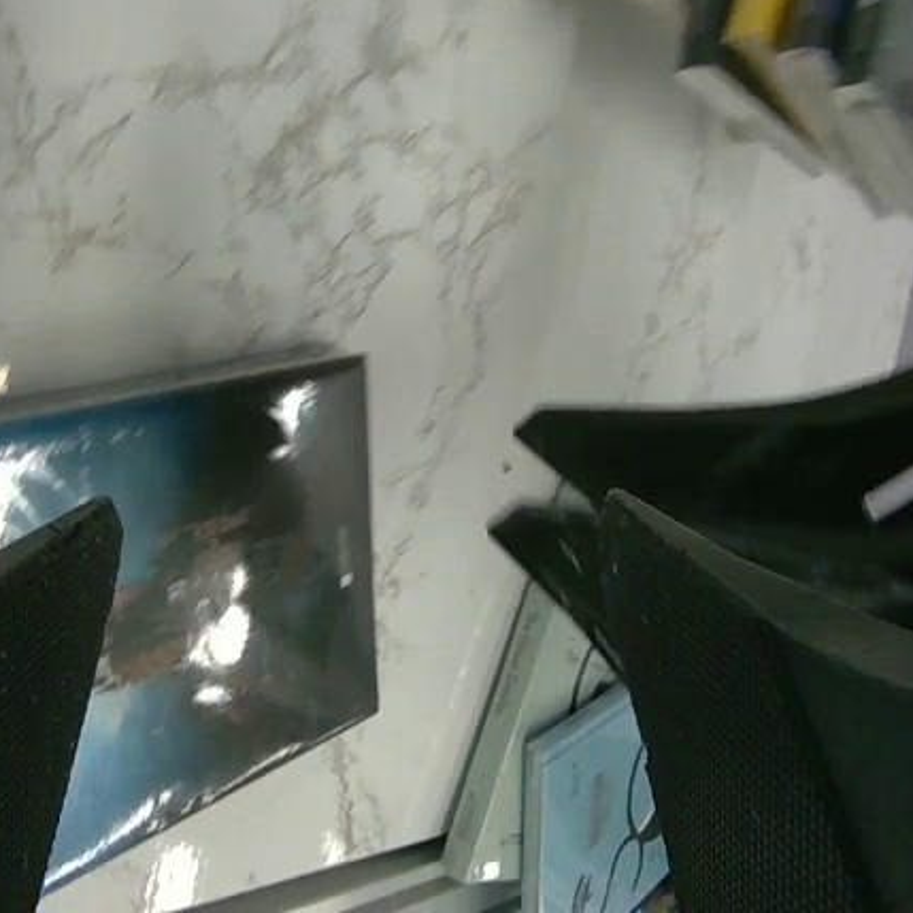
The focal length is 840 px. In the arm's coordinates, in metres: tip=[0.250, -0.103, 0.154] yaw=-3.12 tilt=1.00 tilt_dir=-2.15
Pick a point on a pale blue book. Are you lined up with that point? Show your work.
Pale blue book: at (594, 854)
Spot straight below the gripper: (84, 435)
Gap right in the image ≈ 0.271 m
Gap up in the image ≈ -0.258 m
Image right, in the arm's axes = (cos(yaw), sin(yaw)) = (cos(-3.12), sin(-3.12)) = (-1.000, -0.022)
Image up, in the arm's axes = (-sin(yaw), cos(yaw)) = (0.022, -1.000)
Move = gap right * image right + gap up * image up = 0.271 * (-1.000, -0.022) + (-0.258) * (0.022, -1.000) = (-0.277, 0.252) m
New position = tip + move = (0.250, -0.103) + (-0.277, 0.252) = (-0.027, 0.149) m
Length of the move = sqrt((-0.277)^2 + 0.252^2) = 0.374 m
Lined up (within 0.02 m)? 0.374 >= 0.02, so no
